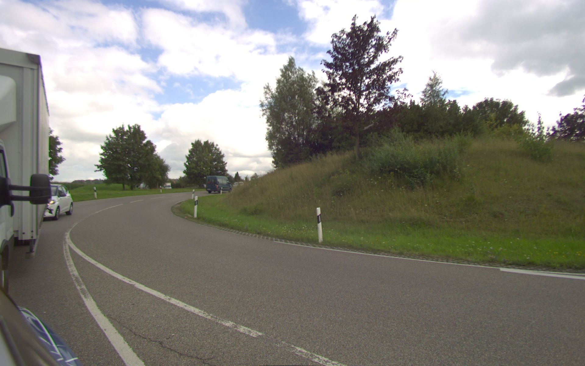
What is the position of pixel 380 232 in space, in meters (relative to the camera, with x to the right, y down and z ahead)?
(3.36, 1.80, 11.10)

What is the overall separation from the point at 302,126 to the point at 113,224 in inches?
686

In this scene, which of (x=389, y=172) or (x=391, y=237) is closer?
(x=391, y=237)

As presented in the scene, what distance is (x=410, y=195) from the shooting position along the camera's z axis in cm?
1297

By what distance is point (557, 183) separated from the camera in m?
12.2

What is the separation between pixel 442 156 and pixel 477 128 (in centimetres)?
1299

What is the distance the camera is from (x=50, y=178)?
463 cm

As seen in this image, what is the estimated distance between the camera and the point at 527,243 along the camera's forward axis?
28.9 feet

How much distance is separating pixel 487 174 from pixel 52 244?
16047mm

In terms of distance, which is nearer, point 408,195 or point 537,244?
point 537,244

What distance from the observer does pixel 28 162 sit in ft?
15.9

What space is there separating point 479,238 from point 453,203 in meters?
2.69

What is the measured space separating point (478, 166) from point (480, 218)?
471cm

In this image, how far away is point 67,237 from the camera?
29.1 feet

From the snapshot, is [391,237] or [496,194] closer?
[391,237]

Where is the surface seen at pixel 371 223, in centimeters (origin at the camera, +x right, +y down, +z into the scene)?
(332, 159, 1210)

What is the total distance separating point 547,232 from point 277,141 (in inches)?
861

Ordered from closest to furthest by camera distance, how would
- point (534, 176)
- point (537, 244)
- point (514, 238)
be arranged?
point (537, 244)
point (514, 238)
point (534, 176)

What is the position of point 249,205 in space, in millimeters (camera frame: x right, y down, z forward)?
(-2348, 1395, 18687)

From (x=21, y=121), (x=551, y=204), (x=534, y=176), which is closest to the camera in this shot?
(x=21, y=121)

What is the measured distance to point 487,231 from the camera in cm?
1023

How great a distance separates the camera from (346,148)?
2646 cm

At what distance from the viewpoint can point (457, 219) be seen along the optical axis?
1116 centimetres
